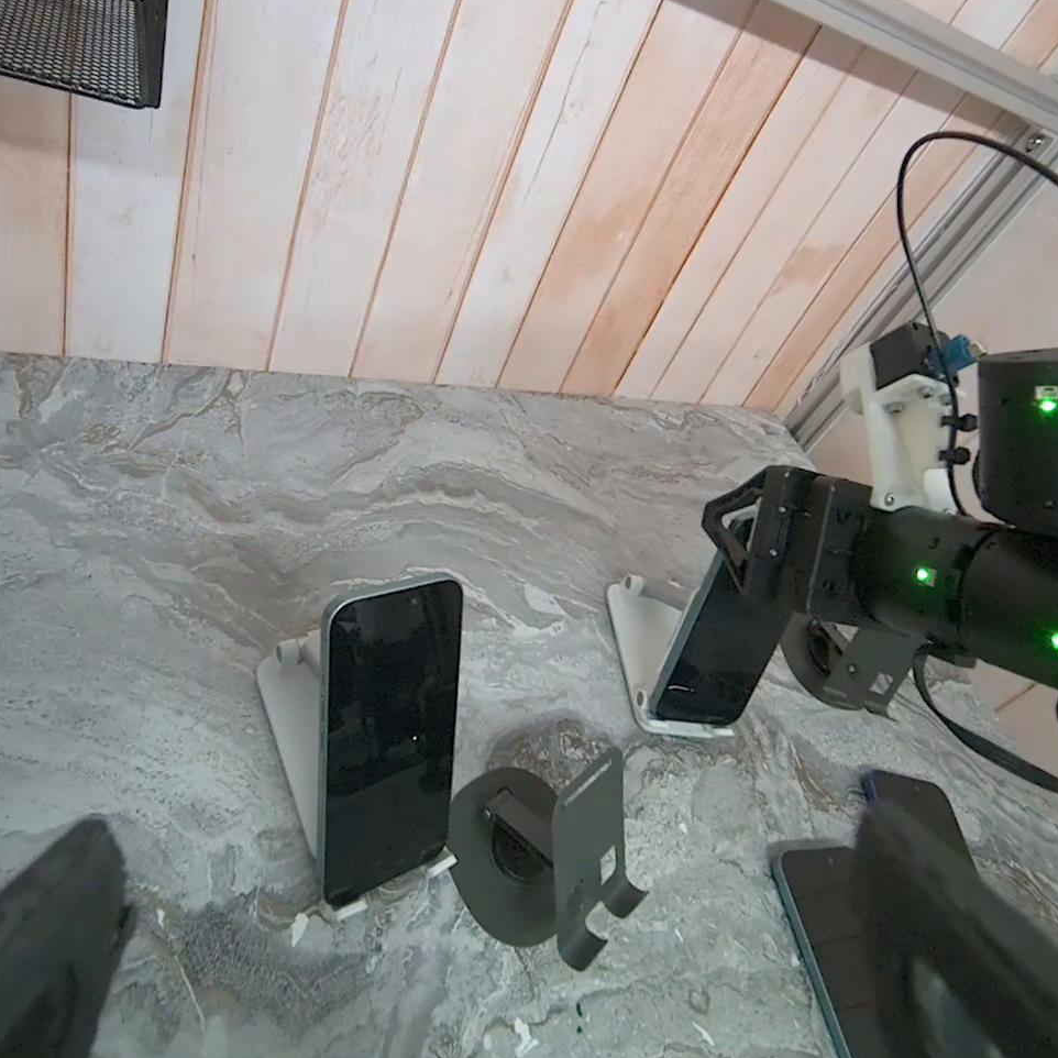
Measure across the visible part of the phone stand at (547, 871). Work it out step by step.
Actual span ≈ 9.7 cm
Opposite edges: (530, 772), (562, 956)
Apparent span = √((562 - 530)² + (956 - 772)²) = 187 px
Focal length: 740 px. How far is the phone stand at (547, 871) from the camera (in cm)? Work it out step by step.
Depth = focal length · actual span / apparent span = 740 · 9.7 / 187 = 38.4 cm
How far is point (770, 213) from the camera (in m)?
0.67
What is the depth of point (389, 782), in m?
0.35
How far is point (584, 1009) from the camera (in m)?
0.37
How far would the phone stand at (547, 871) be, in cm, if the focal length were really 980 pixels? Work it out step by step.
Depth = focal length · actual span / apparent span = 980 · 9.7 / 187 = 50.8 cm
